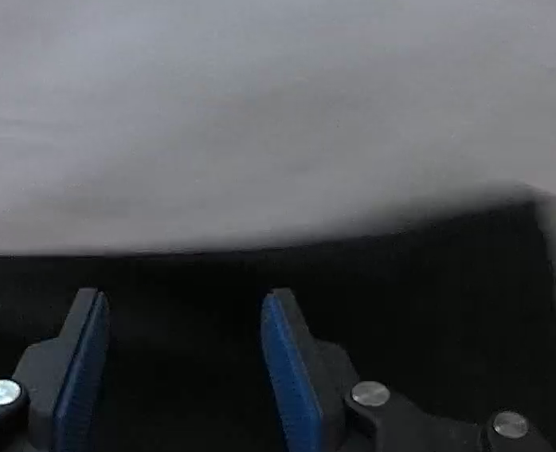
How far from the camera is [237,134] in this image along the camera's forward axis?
0.194 meters

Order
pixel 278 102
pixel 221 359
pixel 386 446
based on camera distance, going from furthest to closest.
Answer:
1. pixel 278 102
2. pixel 221 359
3. pixel 386 446

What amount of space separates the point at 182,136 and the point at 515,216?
0.466 ft

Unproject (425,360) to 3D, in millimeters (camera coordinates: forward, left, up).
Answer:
(160, -51, -46)

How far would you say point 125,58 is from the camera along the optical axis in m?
0.210

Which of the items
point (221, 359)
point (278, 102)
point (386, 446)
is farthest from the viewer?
point (278, 102)

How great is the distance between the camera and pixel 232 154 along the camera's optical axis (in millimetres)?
189

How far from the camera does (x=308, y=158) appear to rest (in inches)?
7.55

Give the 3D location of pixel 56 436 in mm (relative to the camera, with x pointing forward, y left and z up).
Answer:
(68, 33, -34)

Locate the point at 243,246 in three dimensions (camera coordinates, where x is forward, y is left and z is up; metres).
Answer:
(0.172, 0.012, -0.007)

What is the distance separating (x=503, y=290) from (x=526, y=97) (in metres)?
0.109

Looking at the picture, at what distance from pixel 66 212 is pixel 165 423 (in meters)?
0.084

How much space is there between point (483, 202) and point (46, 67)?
203mm

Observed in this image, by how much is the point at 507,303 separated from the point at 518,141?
0.266ft

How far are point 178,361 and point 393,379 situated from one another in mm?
70

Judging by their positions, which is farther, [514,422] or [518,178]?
[518,178]

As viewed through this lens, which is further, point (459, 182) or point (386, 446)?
point (459, 182)

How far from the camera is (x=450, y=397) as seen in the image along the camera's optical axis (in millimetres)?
154

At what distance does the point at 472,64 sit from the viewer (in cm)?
23.1

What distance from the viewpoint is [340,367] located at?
0.094 meters

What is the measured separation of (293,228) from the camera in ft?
0.582

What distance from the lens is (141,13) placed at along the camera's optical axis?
0.227 meters
